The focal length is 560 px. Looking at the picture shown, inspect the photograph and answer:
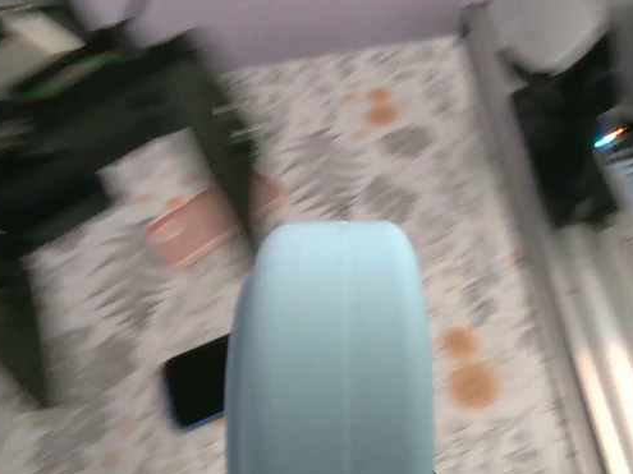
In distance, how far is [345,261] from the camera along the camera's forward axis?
7.0 cm

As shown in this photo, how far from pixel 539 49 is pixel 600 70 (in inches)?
2.24

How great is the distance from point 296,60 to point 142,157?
25.2cm

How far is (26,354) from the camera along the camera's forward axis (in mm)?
200

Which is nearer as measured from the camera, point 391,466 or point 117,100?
point 391,466

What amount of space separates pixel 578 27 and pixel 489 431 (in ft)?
1.02

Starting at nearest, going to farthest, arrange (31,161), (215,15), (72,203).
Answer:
1. (31,161)
2. (72,203)
3. (215,15)

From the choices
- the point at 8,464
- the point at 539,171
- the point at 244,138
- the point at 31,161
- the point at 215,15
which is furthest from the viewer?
the point at 215,15

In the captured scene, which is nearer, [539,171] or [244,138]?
[244,138]

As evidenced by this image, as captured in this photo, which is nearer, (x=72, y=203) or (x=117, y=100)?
(x=117, y=100)

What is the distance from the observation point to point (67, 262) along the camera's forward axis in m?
0.61

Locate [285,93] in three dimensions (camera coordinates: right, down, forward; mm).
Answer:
(-40, -188, 734)

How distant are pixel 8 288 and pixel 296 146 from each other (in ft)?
1.56

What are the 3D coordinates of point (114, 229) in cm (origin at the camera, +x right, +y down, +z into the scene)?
(-22.9, -0.8, 63.0)

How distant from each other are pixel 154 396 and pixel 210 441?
2.83 inches

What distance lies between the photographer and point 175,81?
0.18 metres

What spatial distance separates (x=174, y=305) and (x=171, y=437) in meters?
0.13

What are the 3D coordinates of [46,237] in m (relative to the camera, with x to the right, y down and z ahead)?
(-0.112, 0.000, 0.231)

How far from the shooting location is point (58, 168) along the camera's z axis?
202mm

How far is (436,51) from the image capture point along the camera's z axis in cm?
73.4

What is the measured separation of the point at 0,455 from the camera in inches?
18.71

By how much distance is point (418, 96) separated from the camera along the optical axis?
681 millimetres

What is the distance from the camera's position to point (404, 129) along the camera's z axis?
64.7 centimetres
